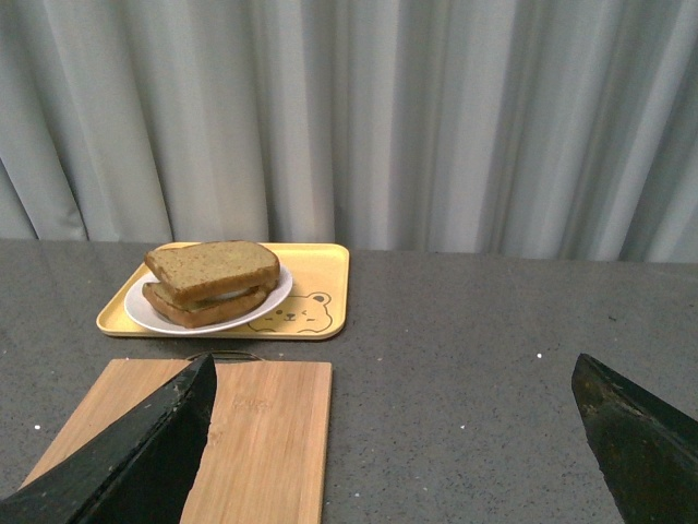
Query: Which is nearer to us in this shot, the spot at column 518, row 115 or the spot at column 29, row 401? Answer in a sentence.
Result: For the spot at column 518, row 115 versus the spot at column 29, row 401, closer to the camera is the spot at column 29, row 401.
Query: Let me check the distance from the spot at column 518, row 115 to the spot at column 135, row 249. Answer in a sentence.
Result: distance from the spot at column 518, row 115 to the spot at column 135, row 249 is roughly 0.644 meters
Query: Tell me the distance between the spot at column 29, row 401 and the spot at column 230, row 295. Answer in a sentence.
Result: The spot at column 29, row 401 and the spot at column 230, row 295 are 0.226 meters apart.
